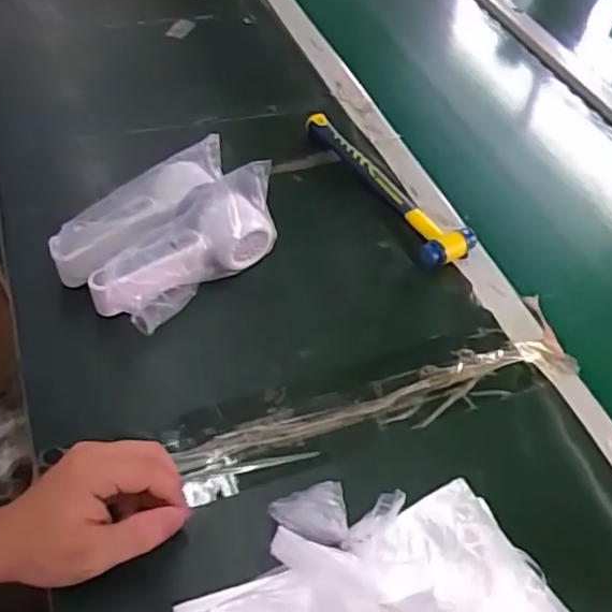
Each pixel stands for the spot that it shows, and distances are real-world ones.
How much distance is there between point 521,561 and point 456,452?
112mm

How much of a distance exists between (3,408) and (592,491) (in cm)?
98.3

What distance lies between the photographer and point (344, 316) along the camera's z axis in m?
0.573

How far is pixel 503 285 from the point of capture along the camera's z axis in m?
0.616

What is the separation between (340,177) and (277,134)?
0.102 m

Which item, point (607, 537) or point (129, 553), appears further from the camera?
point (607, 537)

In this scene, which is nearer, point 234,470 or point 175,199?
point 234,470

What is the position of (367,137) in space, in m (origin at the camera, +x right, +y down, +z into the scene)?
(0.072, -0.197, 0.754)

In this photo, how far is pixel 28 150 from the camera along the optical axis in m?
0.676

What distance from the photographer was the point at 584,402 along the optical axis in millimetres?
545

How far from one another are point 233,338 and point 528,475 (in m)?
0.262

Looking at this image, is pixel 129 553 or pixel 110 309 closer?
pixel 129 553

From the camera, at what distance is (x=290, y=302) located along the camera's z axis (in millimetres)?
571

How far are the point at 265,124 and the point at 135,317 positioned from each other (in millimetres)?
322

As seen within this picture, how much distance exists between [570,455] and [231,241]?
12.56 inches

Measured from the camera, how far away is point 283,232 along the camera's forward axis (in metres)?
0.631

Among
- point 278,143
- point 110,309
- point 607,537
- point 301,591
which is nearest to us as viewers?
point 301,591

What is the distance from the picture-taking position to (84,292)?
0.570 meters

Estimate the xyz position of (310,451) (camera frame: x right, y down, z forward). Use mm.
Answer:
(4, 110, 484)

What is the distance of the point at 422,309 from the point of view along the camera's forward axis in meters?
0.588

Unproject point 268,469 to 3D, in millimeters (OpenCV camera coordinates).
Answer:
(-27, 120, 472)

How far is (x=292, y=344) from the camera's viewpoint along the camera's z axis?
55.0 centimetres

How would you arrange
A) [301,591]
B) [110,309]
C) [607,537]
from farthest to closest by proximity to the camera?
1. [110,309]
2. [607,537]
3. [301,591]
